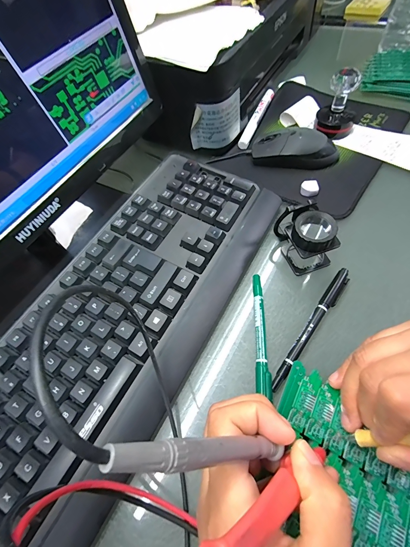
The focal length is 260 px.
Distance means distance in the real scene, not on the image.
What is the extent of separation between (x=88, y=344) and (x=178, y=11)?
0.426 m

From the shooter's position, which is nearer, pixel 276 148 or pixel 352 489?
pixel 352 489

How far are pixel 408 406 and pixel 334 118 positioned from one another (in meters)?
0.391

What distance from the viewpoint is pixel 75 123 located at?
269 millimetres

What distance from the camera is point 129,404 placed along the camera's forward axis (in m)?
0.214

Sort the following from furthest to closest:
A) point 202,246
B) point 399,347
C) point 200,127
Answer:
point 200,127, point 202,246, point 399,347

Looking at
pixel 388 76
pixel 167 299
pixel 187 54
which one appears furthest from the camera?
pixel 388 76

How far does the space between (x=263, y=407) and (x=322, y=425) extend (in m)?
0.073

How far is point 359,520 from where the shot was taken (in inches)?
6.19

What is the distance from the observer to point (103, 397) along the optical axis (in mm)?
212

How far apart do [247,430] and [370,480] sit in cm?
10.1

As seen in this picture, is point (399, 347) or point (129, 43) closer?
point (399, 347)

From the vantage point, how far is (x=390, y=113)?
1.308 ft

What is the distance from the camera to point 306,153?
13.45 inches

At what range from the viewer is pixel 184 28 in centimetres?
33.9

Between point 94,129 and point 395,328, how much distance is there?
33.3 cm

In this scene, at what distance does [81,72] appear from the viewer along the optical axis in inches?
10.26

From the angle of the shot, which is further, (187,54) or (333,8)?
(333,8)

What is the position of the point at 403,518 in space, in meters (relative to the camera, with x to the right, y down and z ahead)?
(0.117, 0.144, 0.155)

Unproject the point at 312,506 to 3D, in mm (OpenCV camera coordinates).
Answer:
(47, 103, 116)

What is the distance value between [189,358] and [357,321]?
6.34 inches

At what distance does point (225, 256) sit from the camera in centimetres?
27.9

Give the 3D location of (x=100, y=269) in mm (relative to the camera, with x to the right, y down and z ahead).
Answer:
(-105, -4, 265)
